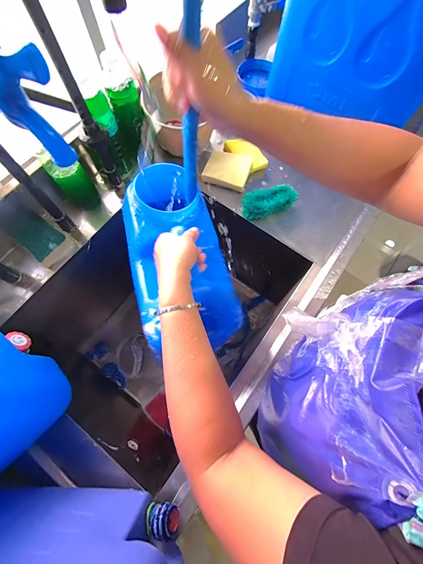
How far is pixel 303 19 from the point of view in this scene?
1.523 feet

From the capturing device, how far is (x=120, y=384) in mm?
775

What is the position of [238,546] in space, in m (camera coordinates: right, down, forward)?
(0.021, 0.206, 0.197)

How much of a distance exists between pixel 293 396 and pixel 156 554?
22.6 cm

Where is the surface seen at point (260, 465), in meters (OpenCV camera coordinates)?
(0.045, 0.170, 0.235)

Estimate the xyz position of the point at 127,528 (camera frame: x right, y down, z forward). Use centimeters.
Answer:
(-10.0, 29.3, 30.1)

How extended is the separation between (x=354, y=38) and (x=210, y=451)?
662 millimetres

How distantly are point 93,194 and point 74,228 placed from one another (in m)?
0.087

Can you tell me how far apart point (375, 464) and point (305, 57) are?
2.175 ft

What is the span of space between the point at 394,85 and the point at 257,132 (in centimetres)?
37.7

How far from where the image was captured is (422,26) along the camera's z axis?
386 millimetres

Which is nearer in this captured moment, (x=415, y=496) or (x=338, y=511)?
(x=415, y=496)

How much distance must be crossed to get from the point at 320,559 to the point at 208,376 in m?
0.155

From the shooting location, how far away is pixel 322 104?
21.91 inches

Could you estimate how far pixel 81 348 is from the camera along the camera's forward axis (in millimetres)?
807

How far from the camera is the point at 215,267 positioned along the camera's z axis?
453mm

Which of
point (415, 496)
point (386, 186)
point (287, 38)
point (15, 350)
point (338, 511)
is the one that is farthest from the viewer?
point (287, 38)

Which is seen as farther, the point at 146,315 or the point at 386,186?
the point at 146,315

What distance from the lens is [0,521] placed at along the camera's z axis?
273mm

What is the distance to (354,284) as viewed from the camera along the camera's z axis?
57.55 inches

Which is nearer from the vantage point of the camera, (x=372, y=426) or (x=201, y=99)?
(x=372, y=426)

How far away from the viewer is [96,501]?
334mm

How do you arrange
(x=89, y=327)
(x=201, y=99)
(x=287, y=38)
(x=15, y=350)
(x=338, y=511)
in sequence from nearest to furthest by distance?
(x=338, y=511) < (x=201, y=99) < (x=15, y=350) < (x=287, y=38) < (x=89, y=327)
